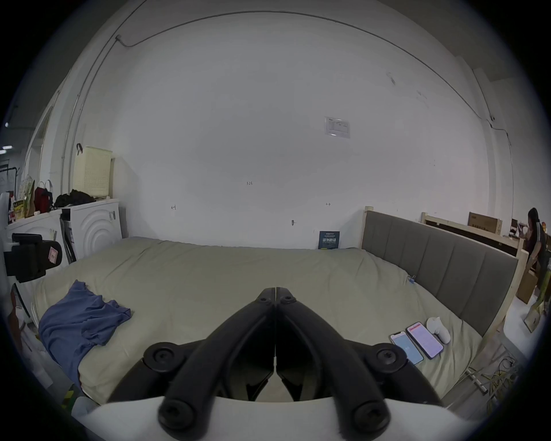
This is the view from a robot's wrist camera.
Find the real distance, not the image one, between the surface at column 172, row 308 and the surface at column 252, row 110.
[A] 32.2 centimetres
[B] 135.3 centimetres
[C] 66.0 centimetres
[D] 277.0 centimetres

[B] 135.3 centimetres

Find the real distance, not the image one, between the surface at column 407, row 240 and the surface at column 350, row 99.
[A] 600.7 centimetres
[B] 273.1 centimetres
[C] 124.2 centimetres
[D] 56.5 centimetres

[C] 124.2 centimetres

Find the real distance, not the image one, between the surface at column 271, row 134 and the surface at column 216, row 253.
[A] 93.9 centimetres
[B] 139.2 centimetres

[A] 93.9 centimetres

